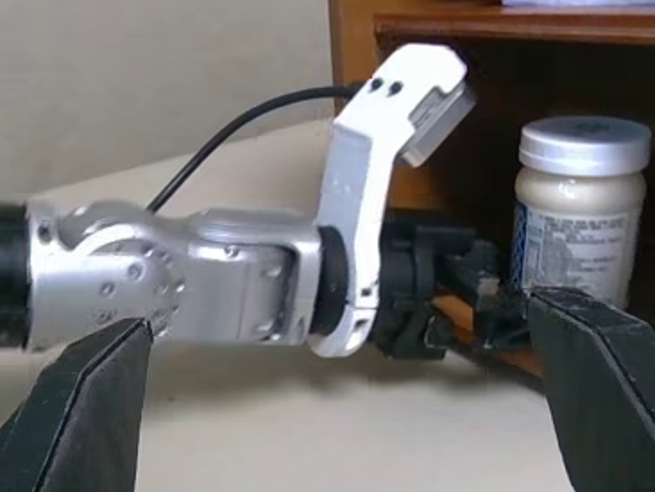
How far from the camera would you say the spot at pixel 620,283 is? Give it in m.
The camera is 0.294 metres from the spot at pixel 620,283.
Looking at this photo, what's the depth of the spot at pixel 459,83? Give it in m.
That's 0.286 metres.
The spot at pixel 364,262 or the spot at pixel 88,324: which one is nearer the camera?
The spot at pixel 88,324.
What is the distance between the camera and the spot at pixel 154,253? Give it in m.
Depth: 0.240 metres.
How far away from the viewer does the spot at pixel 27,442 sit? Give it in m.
0.071 metres or so.
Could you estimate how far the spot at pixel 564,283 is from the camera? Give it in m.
That's 0.290 metres.
